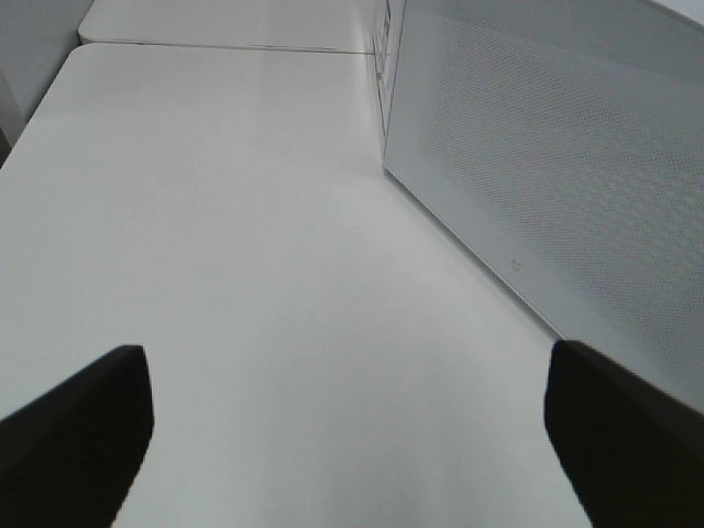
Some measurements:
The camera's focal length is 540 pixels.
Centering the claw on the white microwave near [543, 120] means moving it 13.0 centimetres right and 1.9 centimetres up.
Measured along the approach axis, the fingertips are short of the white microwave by 25.7 centimetres.
